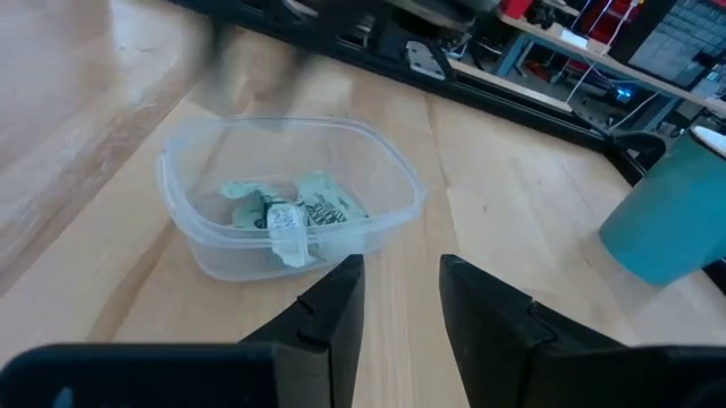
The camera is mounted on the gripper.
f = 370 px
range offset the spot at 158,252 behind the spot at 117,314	28 millimeters
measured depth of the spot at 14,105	229 millimeters
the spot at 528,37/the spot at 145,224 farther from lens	the spot at 528,37
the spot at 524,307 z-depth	71 millimeters
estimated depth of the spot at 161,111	273 millimeters
